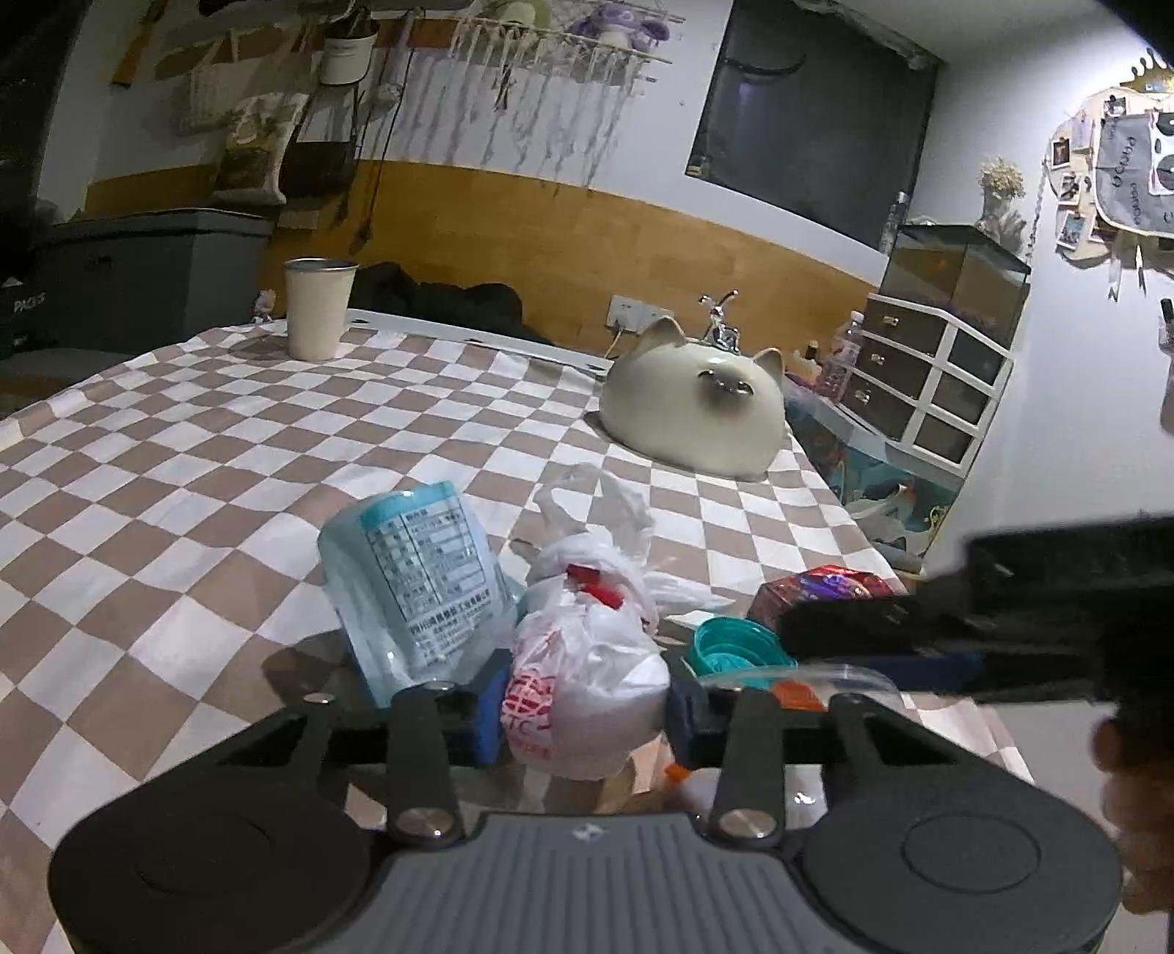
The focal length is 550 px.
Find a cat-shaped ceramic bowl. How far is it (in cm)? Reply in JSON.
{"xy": [696, 410], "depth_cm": 45.0}
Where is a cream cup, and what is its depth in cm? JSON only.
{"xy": [318, 310], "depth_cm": 48.2}
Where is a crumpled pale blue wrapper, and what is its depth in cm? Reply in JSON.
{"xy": [419, 587], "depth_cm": 16.1}
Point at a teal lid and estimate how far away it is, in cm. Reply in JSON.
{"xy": [741, 646], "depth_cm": 24.8}
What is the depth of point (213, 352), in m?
0.470
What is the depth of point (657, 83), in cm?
107.0
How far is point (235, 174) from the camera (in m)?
1.061
